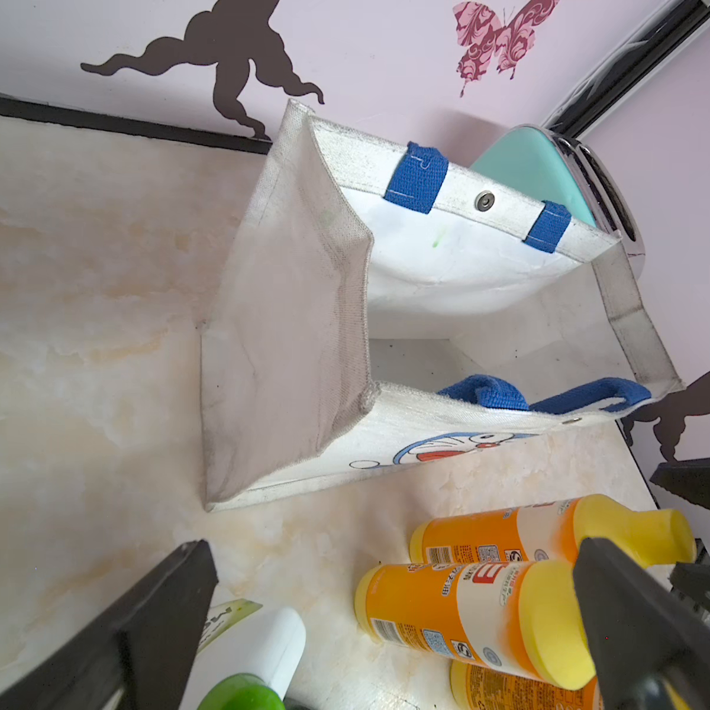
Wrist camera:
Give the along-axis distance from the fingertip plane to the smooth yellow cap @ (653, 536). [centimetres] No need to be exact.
10
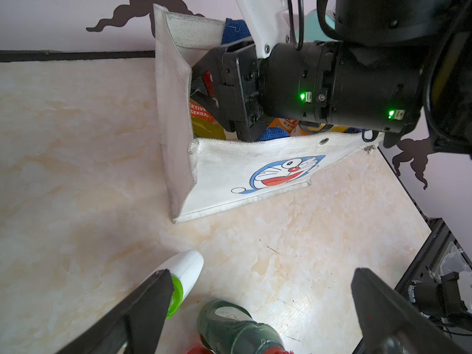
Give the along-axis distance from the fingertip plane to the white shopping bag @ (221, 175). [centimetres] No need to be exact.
14
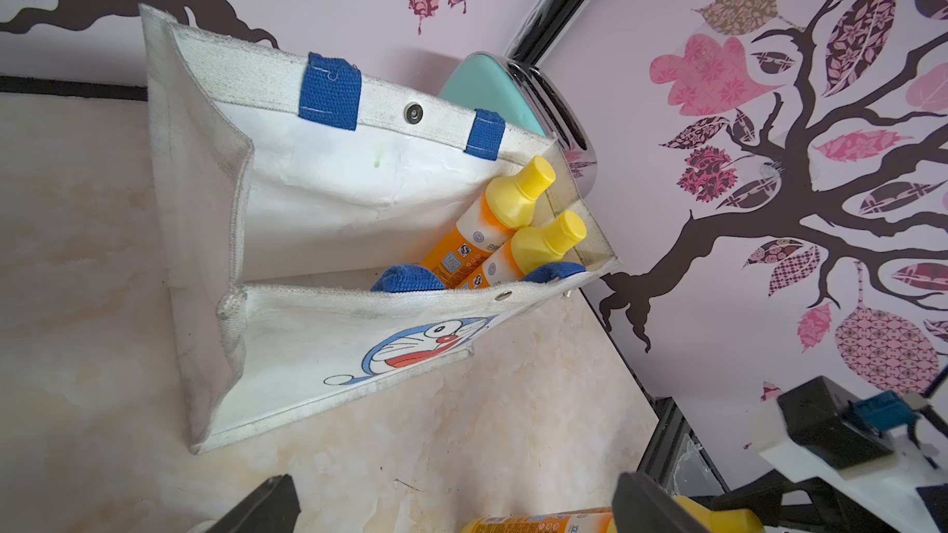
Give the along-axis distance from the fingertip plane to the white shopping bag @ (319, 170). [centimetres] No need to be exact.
20
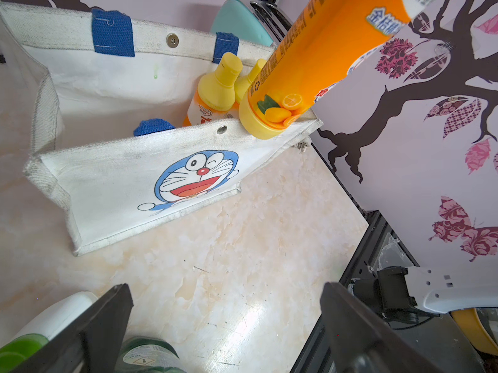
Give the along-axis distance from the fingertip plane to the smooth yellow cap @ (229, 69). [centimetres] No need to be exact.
22
